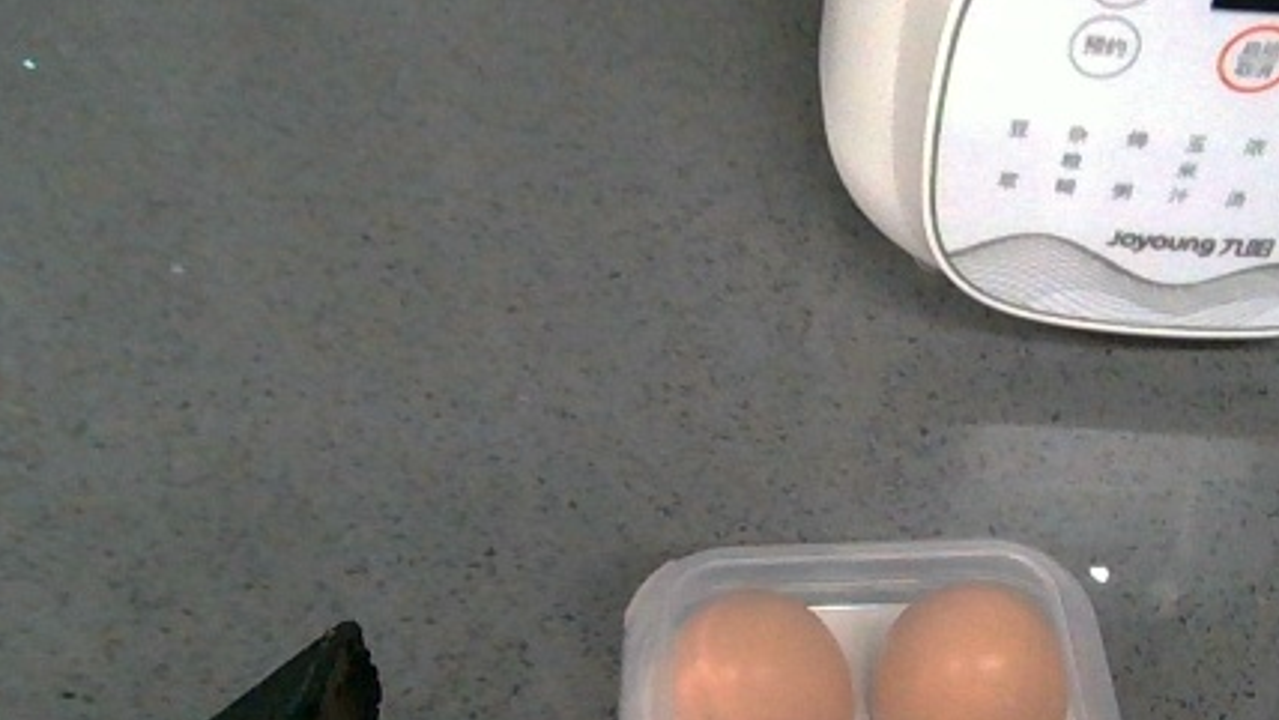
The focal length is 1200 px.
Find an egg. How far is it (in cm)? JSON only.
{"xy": [972, 682], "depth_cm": 24.0}
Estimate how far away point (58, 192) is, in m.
0.435
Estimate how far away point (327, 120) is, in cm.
46.6
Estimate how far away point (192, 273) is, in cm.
40.6
